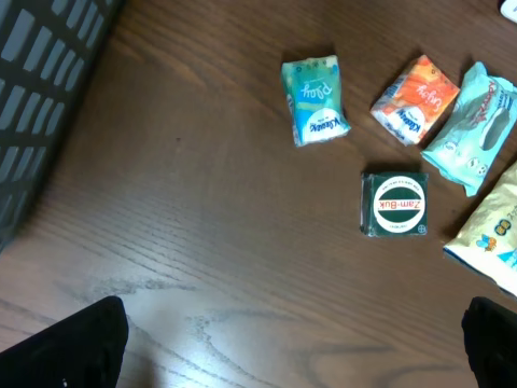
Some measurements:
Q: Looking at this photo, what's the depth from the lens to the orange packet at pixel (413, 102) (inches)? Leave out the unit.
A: 13.0
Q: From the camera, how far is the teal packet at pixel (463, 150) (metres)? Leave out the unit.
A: 0.340
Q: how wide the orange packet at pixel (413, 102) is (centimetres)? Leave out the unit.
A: 5.3
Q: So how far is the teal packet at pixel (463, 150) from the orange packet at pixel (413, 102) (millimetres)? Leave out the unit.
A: 69
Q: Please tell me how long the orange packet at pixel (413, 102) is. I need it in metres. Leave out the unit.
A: 0.075
